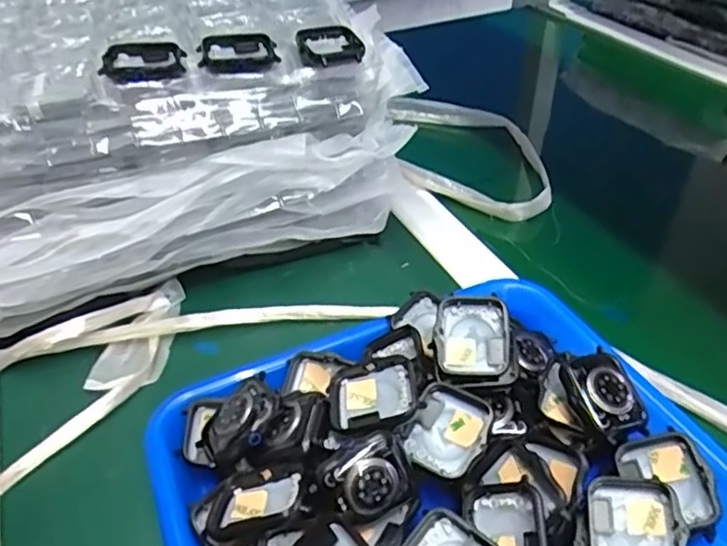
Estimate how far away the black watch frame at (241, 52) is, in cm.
38.6
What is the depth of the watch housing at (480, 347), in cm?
33.1
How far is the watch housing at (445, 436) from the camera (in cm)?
30.6
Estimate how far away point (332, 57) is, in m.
0.399
